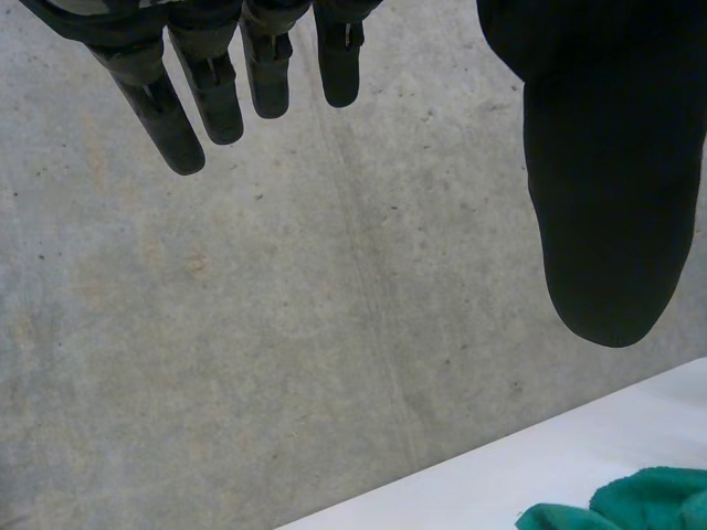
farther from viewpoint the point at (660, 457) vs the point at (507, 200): The point at (507, 200).
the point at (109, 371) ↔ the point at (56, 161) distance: 30.3 cm.
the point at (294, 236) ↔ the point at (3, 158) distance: 40.7 cm.
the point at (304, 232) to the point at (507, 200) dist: 37.1 cm.
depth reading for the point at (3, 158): 58.4 cm.
